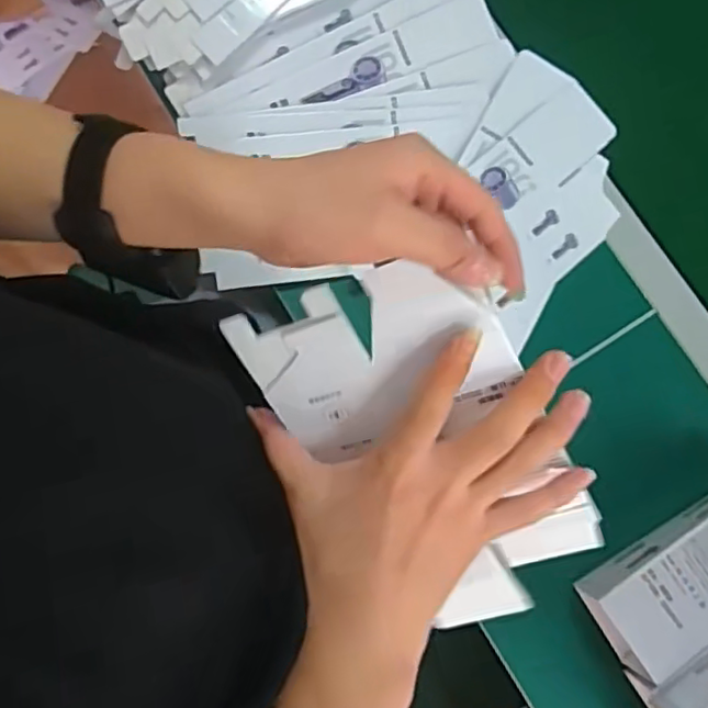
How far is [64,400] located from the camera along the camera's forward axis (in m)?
0.316

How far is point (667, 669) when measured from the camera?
1.791 ft

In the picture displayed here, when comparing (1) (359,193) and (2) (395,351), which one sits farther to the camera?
(2) (395,351)

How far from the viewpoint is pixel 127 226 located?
33.4 centimetres

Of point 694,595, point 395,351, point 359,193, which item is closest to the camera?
point 359,193

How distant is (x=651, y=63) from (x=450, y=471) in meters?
0.832

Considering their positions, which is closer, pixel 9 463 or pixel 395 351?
pixel 9 463

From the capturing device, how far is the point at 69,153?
0.330m

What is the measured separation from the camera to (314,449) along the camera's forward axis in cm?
39.9

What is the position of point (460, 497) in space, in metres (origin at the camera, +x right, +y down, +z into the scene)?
(0.056, 0.073, 0.364)

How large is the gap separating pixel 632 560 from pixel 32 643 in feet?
1.521

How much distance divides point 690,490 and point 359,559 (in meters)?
0.411

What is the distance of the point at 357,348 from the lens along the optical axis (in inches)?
13.87

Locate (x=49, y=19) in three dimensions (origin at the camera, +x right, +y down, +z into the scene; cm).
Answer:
(-60.3, -66.8, 123.5)

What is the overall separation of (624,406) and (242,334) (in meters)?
0.434

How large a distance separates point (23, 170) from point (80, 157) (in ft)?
0.095

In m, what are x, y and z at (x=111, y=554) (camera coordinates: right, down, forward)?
(-0.114, 0.091, 0.322)

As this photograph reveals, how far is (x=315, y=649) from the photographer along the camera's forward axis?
13.87 inches

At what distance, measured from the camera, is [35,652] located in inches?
11.88

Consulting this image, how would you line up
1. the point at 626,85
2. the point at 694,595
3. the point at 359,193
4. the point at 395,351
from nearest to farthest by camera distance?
the point at 359,193, the point at 395,351, the point at 694,595, the point at 626,85

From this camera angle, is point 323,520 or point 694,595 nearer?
point 323,520

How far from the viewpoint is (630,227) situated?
647 mm

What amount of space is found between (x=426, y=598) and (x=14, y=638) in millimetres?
194
